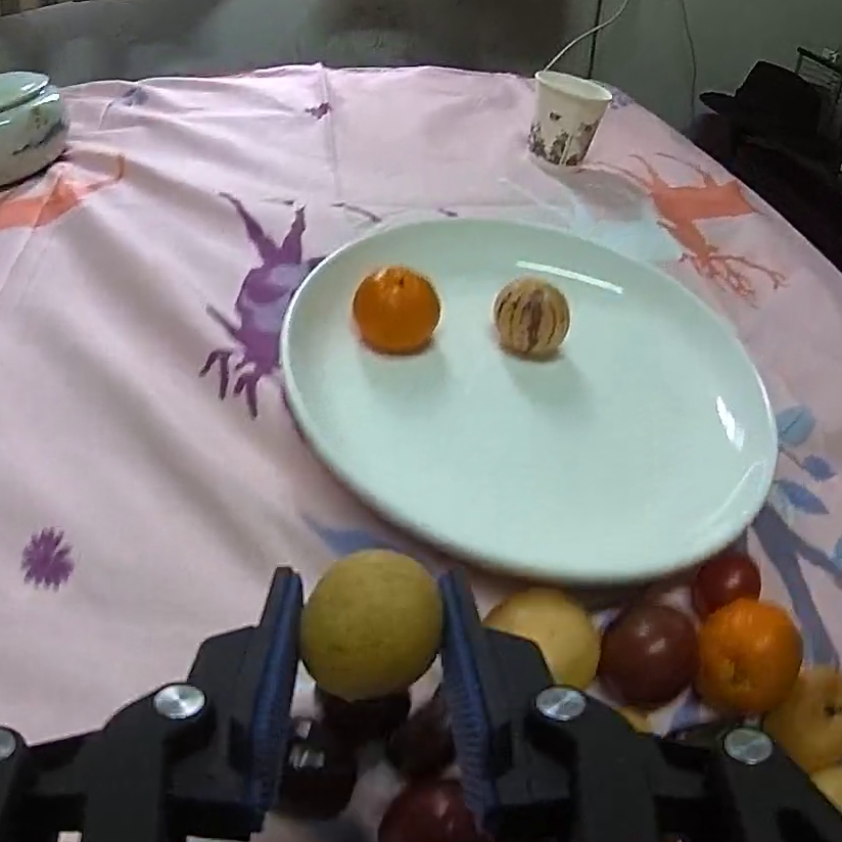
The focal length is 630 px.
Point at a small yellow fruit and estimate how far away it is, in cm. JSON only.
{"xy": [546, 616], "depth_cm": 20.3}
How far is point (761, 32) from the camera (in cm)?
104.3
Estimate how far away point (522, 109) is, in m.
0.616
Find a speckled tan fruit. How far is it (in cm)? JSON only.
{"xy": [528, 312], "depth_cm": 30.9}
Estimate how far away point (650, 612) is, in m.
0.203
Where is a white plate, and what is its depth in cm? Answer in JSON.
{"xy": [619, 460], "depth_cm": 28.6}
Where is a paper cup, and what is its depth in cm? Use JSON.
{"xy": [573, 104], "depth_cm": 46.7}
